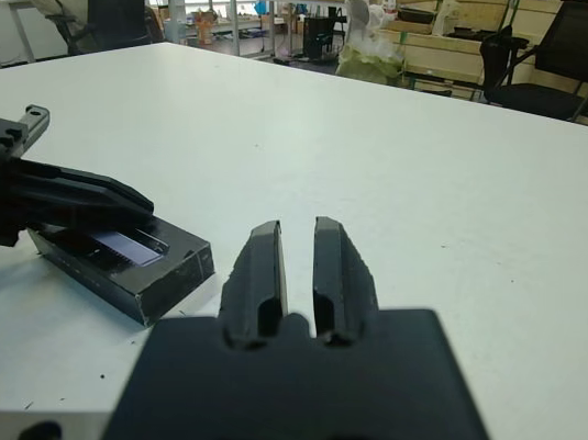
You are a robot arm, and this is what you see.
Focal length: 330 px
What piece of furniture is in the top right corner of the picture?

It is a black chair.

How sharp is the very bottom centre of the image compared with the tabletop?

The dark part at the bottom centre is blurry and out of focus, while the tabletop is clearer.

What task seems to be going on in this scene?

A robot gripper seems to be handling or reaching into a dark, box-like object on a white table.

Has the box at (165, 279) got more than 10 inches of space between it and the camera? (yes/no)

no

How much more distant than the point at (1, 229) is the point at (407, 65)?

89.5 inches

